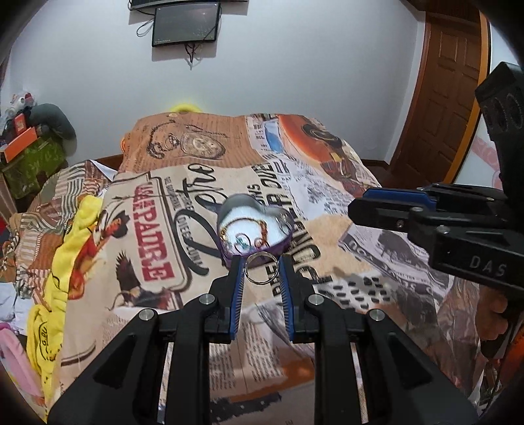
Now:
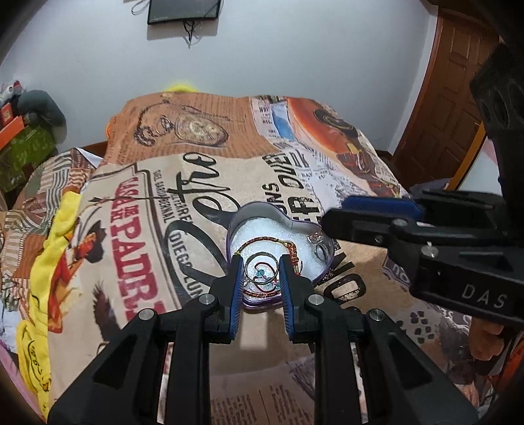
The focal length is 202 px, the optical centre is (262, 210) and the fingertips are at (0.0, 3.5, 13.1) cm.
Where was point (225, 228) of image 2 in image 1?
[217, 214]
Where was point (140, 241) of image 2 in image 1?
[156, 222]
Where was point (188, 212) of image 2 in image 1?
[192, 204]
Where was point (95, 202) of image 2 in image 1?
[118, 199]
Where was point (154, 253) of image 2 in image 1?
[165, 230]
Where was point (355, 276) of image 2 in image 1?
[313, 246]
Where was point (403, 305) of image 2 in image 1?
[357, 270]
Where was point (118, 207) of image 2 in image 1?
[138, 201]
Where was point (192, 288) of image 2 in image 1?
[192, 254]
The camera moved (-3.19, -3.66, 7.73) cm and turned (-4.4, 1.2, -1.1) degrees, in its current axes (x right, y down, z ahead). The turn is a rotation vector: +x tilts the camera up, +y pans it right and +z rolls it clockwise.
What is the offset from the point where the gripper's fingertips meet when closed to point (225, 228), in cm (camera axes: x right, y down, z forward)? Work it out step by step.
Match in image 1: (217, 214)
Lens distortion: small
Without the rotation = (217, 214) rotated by (4.4, -1.2, 1.1) degrees = (213, 198)
Shift in y = 198 − 228 = -30 px
Pixels from centre = 198 − 210 = -12 px
Depth = (focal length × move down − pixels from centre × move ahead) ÷ shift = (202 × (-3.66) − (-12) × 7.73) ÷ (-30) = (-739.32 − (-92.76)) ÷ (-30) = -646.56 ÷ (-30) = 21.6 cm
Right of the camera = (x − centre x) × depth ÷ focal length = (225 − 262) × 21.6 ÷ 202 = -4.0 cm
Down from the camera = (y − centre y) × depth ÷ focal length = (228 − 210) × 21.6 ÷ 202 = 1.9 cm
From the fingertips = (right, down, depth) − fingertips = (-4.0, 1.9, 21.6) − (0.0, 3.5, 13.1) = (-4.0, -1.6, 8.5) cm
Would closing now pinch that exact spot? no
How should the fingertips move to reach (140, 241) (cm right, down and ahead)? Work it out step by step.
Match in image 1: (156, 222)
Lens distortion: too large to triangulate
Depth ≈ 17.9 cm
Right of the camera ≈ -12.5 cm
Down from the camera ≈ 3.1 cm
From the fingertips = (right, down, depth) − fingertips = (-12.5, 3.1, 17.9) − (0.0, 3.5, 13.1) = (-12.5, -0.4, 4.8) cm
Would closing now pinch that exact spot? no
